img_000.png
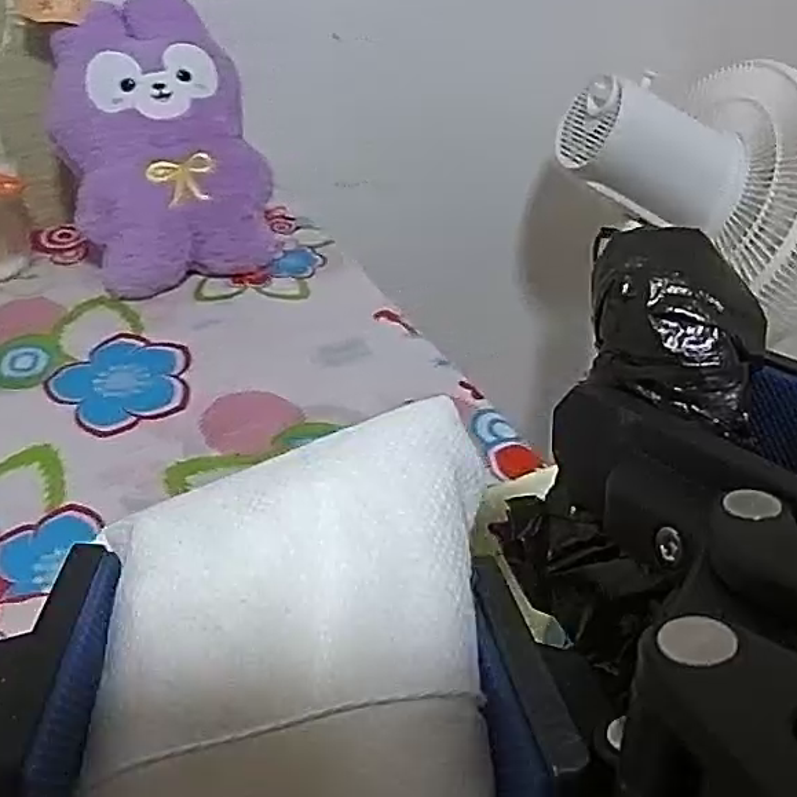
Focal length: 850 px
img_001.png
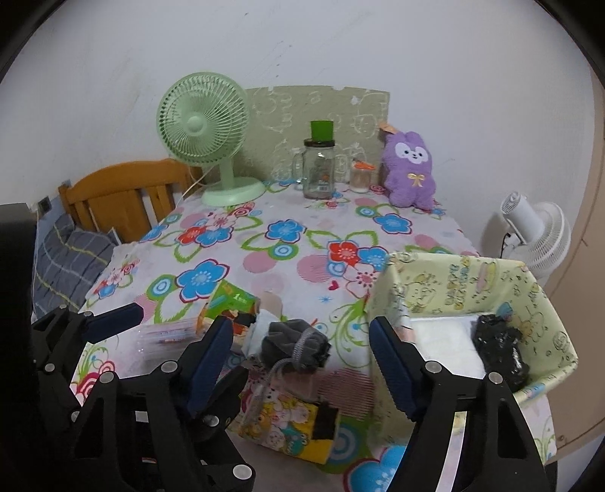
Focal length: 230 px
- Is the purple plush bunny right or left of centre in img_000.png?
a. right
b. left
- b
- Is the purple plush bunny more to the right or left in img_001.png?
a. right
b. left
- a
